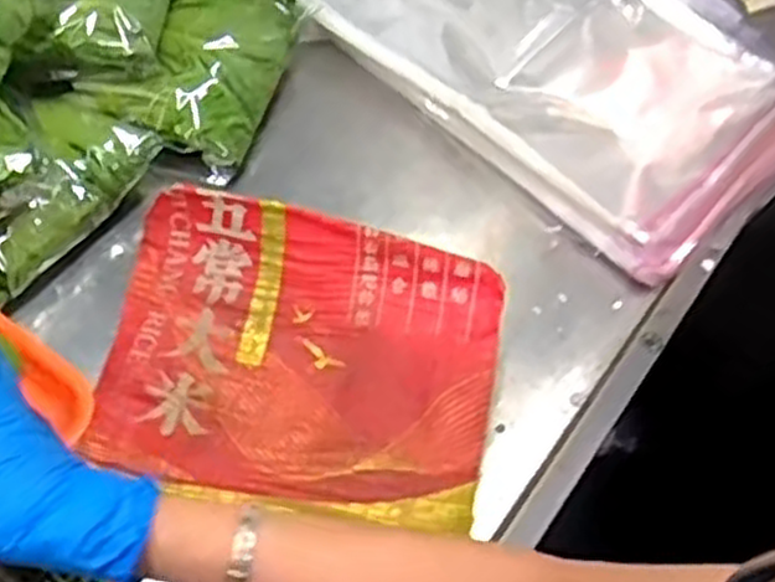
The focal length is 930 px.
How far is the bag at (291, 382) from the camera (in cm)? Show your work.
Edge pixels: (117, 325), (493, 395)
Real size ≈ 26.7 cm
Size in the image = √((493 − 117)² + (395 − 325)²) = 382 px
Distance from the camera = focal length × real size / size in the image = 930 × 26.7 / 382 = 65.0 cm
